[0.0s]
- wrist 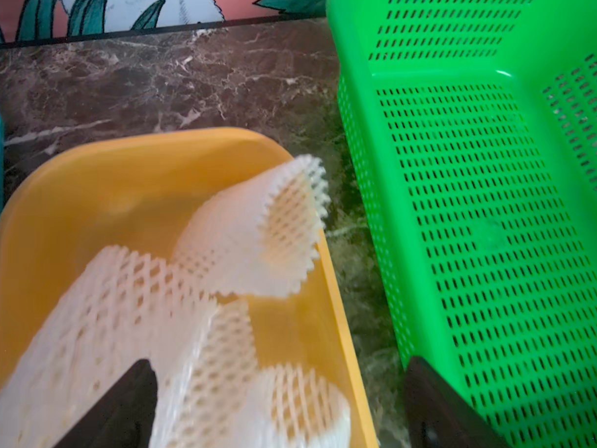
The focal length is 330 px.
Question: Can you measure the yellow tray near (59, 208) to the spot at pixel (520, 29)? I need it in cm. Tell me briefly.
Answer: About 38.5 centimetres, straight-line.

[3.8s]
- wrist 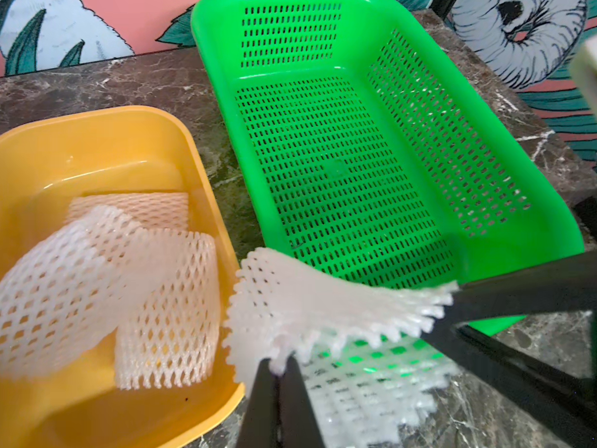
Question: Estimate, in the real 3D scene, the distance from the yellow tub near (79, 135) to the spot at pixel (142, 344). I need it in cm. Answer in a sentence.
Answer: They're about 17.8 centimetres apart.

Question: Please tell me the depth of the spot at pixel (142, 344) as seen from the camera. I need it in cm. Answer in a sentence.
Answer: Its depth is about 22.2 centimetres.

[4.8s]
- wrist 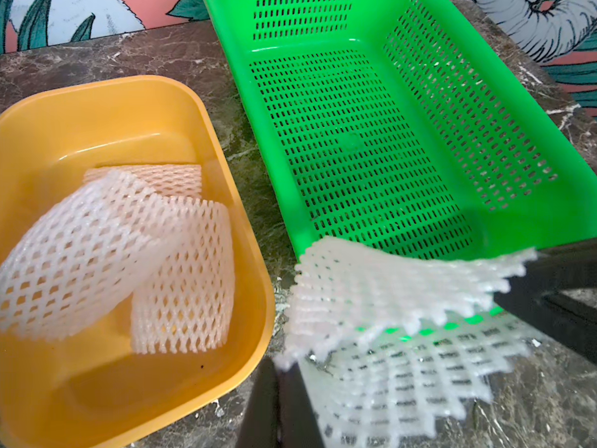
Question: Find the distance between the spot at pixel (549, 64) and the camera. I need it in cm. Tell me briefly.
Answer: 55.4 centimetres.

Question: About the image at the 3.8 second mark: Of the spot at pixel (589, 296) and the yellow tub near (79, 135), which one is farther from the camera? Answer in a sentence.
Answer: The yellow tub near (79, 135) is deeper.

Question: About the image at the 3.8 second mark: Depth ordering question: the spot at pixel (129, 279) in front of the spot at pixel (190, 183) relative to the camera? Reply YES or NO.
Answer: YES.

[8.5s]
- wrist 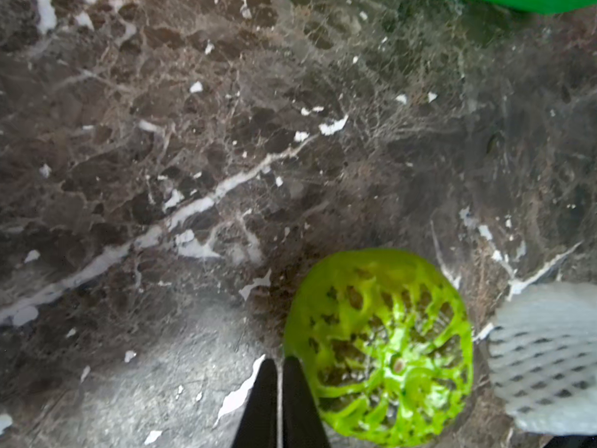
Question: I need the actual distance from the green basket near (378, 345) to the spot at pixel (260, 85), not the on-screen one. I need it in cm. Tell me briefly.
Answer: Just about 12.5 centimetres.

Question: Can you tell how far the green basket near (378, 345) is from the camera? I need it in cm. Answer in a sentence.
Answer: The camera is 12.1 centimetres from the green basket near (378, 345).

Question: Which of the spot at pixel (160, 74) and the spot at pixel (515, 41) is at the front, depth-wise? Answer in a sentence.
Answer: That would be the spot at pixel (160, 74).

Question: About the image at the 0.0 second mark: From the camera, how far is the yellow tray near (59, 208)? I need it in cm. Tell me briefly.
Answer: Maybe 18.1 centimetres.

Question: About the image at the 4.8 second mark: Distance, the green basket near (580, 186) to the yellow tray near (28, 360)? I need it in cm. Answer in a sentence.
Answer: The distance is about 42.3 centimetres.

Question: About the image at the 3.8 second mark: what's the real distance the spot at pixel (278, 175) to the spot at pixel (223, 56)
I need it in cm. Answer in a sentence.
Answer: They're about 14.8 centimetres apart.

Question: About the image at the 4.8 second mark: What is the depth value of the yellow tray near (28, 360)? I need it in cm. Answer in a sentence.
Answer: It's 20.5 centimetres away.

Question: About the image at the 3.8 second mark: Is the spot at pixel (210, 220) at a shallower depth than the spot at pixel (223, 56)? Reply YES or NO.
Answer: YES.

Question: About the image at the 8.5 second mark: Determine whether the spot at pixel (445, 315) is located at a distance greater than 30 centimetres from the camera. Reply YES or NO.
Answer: NO.

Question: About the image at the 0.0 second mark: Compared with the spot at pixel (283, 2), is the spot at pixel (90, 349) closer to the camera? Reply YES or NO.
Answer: YES.

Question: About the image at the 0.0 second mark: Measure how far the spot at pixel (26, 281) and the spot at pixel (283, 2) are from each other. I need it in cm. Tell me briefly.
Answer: Straight line: 31.9 centimetres.

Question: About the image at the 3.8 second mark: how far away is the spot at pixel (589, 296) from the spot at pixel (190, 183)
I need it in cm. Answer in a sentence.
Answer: That's roughly 26.7 centimetres.

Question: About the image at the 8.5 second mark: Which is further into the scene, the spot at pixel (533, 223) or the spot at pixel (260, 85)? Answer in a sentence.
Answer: The farther one is the spot at pixel (533, 223).

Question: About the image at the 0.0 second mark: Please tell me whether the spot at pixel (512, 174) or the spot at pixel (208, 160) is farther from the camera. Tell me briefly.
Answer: the spot at pixel (512, 174)

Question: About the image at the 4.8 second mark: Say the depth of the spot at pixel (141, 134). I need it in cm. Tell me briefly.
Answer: 31.0 centimetres, roughly.

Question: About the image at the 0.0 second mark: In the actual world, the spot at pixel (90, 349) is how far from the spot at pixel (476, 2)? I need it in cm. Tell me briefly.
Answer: Somewhere around 34.2 centimetres.

